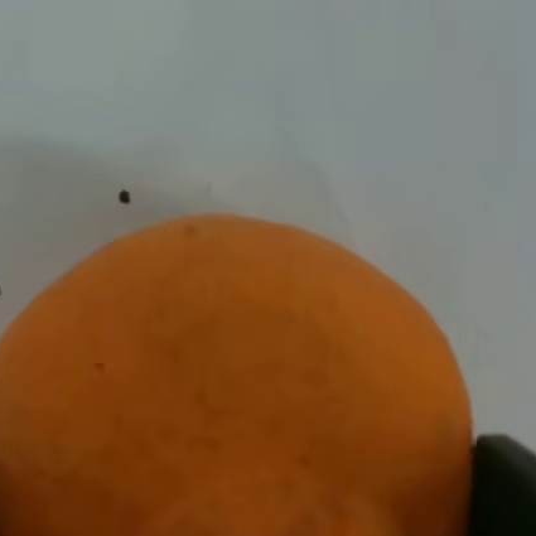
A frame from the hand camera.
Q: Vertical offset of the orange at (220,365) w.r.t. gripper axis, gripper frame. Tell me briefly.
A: I'd say 2.4 centimeters up.
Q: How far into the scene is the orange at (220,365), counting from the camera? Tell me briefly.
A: It's roughly 11.4 centimeters from the lens.
